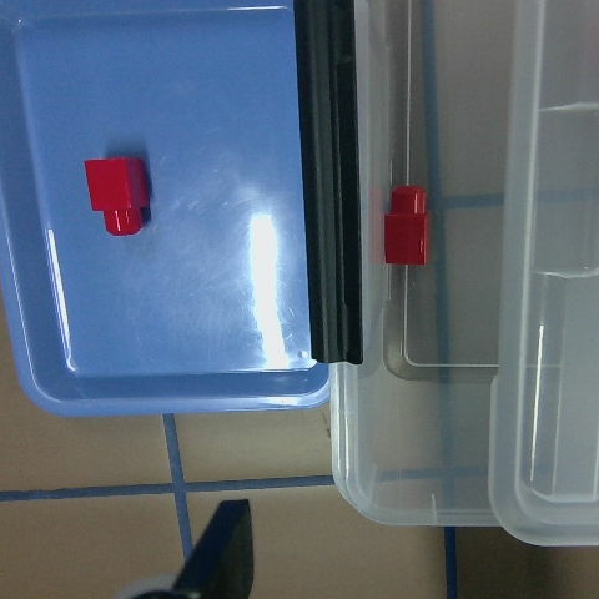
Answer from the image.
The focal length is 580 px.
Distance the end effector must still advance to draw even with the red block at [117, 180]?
28.2 cm.
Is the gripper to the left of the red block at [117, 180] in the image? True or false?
False.
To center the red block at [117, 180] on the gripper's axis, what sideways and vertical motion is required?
Left 20.8 cm / up 11.9 cm.
